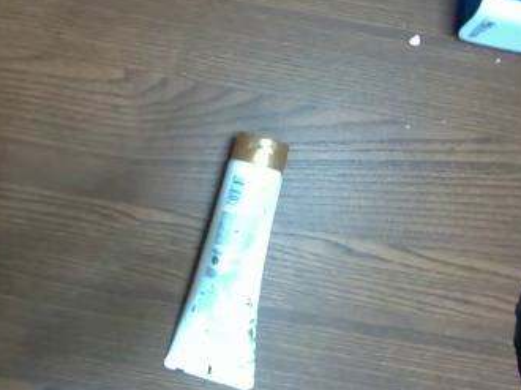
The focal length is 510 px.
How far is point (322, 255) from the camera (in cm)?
47.5
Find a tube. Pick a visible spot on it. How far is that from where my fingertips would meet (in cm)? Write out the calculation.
Where the fingertips would meet: at (234, 306), depth ≈ 9.5 cm
Tube: at (210, 352), depth ≈ 43.3 cm
Forward = object depth − fingertip depth = 43.3 − 9.5 = 33.8 cm
Right of the fingertips ≈ -2.3 cm
Down from the fingertips ≈ 15.9 cm
Total distance = √(forward² + right² + down²) = √(33.8² + (-2.3)² + 15.9²) = 37.4 cm
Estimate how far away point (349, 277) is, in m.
0.473
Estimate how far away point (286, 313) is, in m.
0.463
